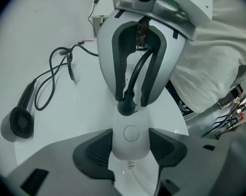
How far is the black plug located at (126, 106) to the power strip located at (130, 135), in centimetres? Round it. That's roughly 4 cm.
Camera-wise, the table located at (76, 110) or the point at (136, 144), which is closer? The point at (136, 144).
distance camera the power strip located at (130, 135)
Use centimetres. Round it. Close to 8 cm.
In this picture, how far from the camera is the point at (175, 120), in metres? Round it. About 0.13 m.
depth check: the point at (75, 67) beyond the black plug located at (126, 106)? Yes
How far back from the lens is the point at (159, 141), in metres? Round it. Looks like 0.06 m.
